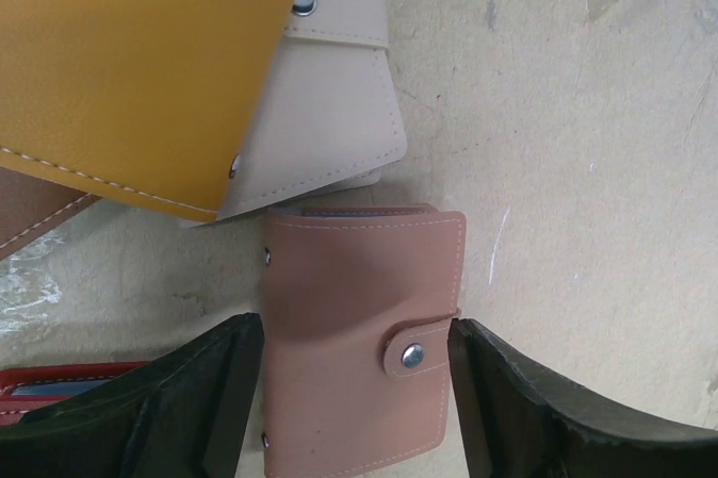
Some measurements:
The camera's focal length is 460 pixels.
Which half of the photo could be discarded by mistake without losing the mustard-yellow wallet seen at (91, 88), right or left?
Right
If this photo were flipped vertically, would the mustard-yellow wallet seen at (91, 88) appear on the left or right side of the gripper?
Left
